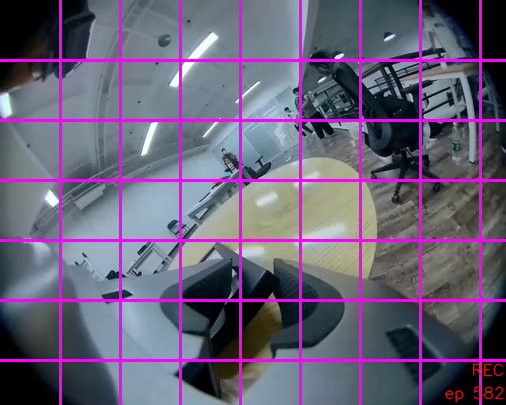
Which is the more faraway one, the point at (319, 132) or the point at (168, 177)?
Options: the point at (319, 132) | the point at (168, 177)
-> the point at (168, 177)
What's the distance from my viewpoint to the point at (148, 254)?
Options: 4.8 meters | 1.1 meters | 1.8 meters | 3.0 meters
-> 1.8 meters
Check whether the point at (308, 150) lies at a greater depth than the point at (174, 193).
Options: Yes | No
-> No
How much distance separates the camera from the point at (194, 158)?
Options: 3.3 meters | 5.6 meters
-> 5.6 meters
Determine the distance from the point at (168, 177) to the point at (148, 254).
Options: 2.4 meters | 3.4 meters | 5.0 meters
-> 3.4 meters
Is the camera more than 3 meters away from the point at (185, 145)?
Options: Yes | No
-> Yes
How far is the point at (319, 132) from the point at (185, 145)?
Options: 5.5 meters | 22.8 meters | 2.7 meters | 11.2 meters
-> 5.5 meters
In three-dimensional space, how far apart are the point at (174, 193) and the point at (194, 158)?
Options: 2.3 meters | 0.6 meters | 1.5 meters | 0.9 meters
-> 2.3 meters
